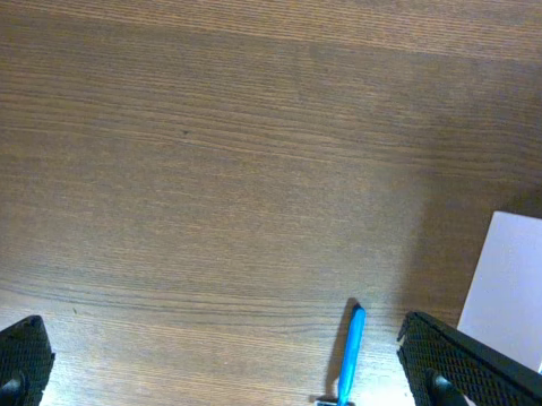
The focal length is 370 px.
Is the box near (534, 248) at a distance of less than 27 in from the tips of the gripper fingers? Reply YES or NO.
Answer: YES.
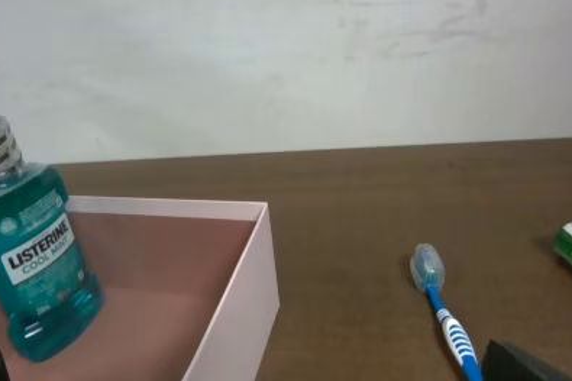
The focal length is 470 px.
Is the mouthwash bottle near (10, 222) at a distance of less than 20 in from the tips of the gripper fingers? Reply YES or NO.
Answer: YES.
